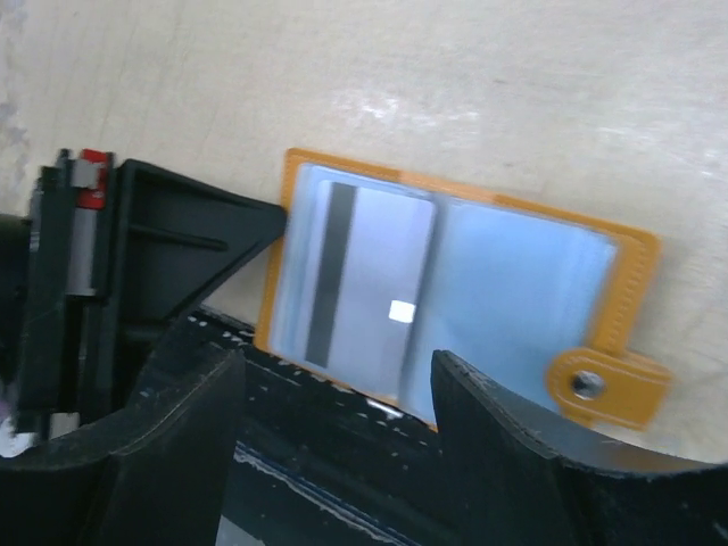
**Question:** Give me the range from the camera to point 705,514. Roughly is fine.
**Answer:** ~44 millimetres

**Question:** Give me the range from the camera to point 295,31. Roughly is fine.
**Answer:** ~227 millimetres

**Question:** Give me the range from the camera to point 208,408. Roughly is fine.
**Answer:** ~110 millimetres

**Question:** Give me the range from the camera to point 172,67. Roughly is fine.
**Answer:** ~263 millimetres

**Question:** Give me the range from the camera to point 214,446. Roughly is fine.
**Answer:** ~115 millimetres

